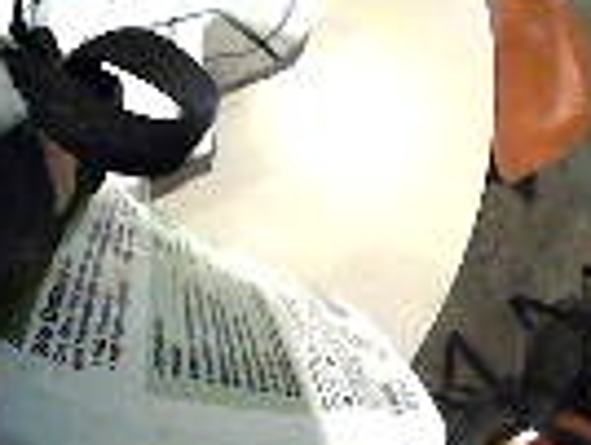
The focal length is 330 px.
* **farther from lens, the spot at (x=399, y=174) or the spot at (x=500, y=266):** The spot at (x=500, y=266)
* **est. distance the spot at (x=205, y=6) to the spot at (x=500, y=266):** 109.5cm
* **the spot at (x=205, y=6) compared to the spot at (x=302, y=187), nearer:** The spot at (x=205, y=6)
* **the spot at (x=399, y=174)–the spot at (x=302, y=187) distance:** 6.1cm
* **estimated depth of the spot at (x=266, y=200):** 20.0cm
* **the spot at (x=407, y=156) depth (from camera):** 20.3cm
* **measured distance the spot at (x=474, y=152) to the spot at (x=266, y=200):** 14.1cm
